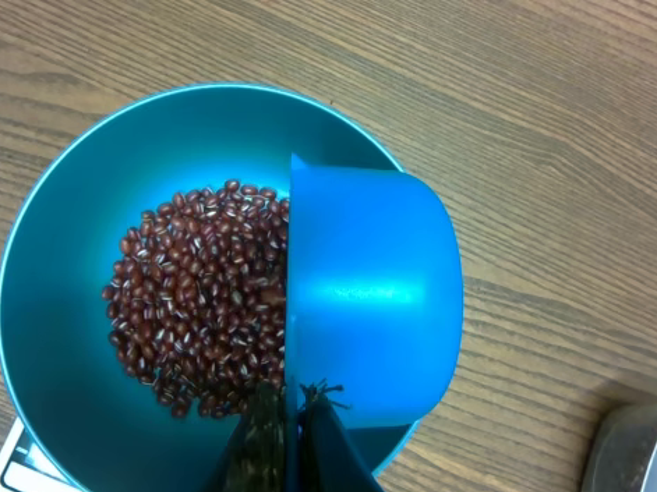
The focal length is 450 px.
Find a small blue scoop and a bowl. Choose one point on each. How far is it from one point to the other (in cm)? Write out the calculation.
Small blue scoop: at (375, 286), depth ~ 10.5 cm
Bowl: at (201, 134), depth ~ 19.9 cm
Difference across the image ~ 8.5 cm
Depth difference = 19.9 - 10.5 = 9.4 cm
Distance = sqrt(difference across the image**2 + depth difference**2) = sqrt(8.5**2 + 9.4**2) = 12.7 cm
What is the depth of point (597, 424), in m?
0.286
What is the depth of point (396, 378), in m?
0.107
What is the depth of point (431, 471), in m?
0.271
